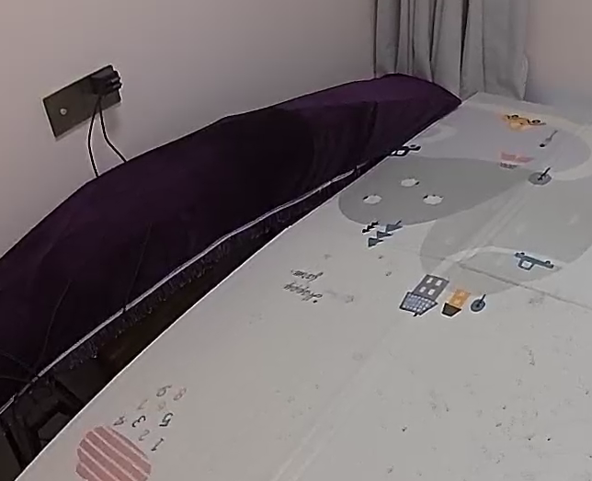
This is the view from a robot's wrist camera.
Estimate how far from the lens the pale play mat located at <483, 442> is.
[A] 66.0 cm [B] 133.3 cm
A
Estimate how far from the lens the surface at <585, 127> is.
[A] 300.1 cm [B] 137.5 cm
B
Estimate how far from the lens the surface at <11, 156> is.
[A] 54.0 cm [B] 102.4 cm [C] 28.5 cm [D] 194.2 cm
B
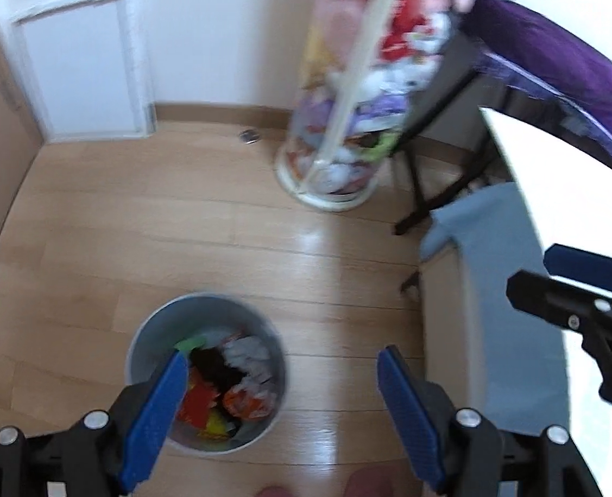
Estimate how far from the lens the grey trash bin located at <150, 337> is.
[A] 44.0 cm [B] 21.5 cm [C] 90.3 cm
A
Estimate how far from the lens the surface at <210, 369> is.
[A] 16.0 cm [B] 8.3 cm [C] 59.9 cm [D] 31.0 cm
C
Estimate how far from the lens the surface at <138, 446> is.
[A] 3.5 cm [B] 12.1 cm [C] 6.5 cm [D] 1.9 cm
C
